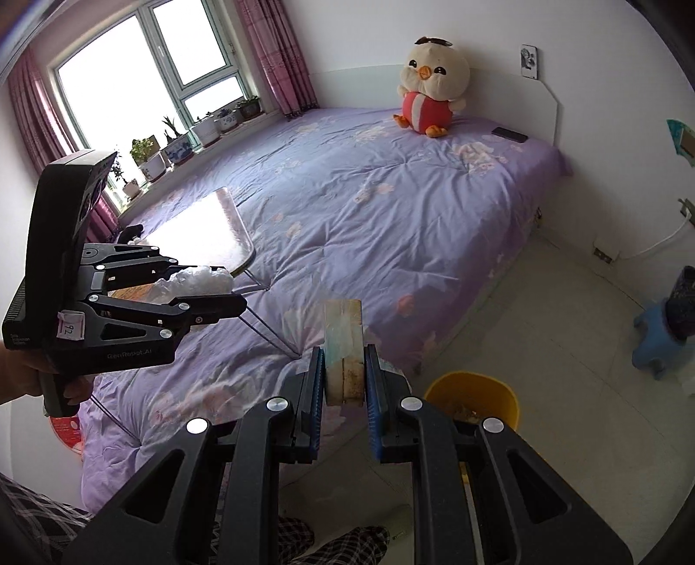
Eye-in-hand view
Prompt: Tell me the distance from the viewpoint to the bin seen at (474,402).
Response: 56.5 centimeters

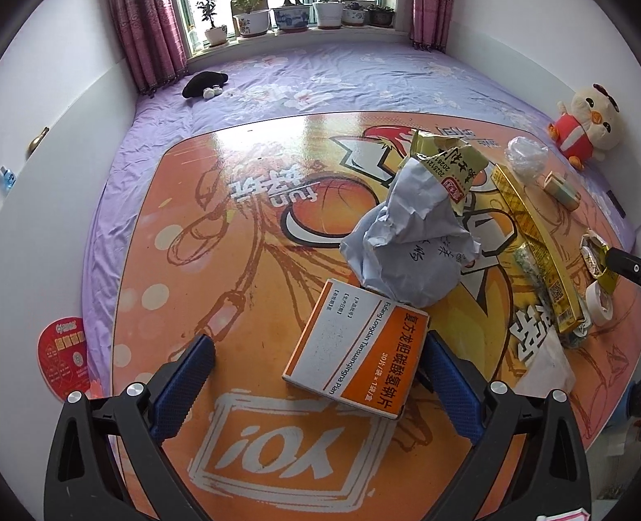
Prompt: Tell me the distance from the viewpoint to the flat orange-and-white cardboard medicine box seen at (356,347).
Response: 9.8 centimeters

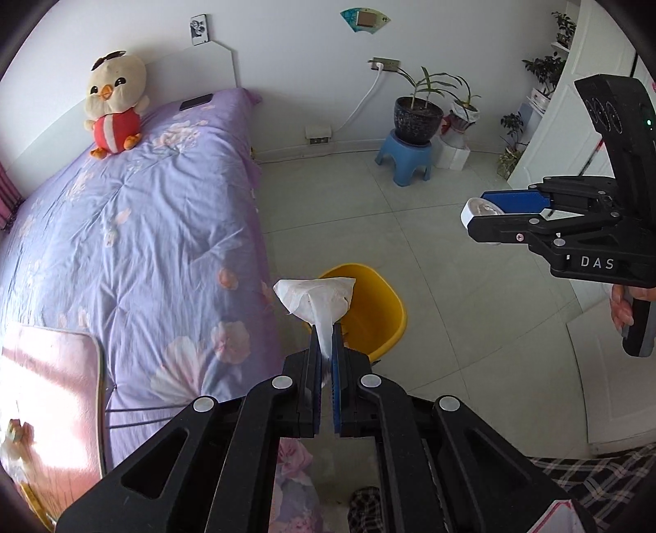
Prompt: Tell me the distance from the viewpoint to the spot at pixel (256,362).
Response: 39.9 centimeters

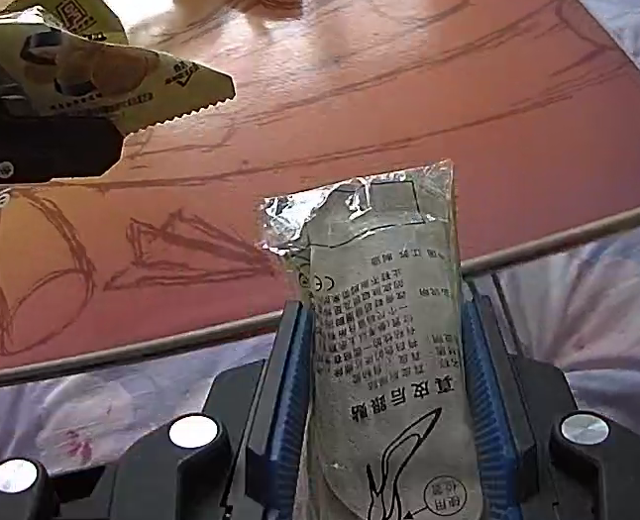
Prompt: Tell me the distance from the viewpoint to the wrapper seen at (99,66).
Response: 15.5 centimeters

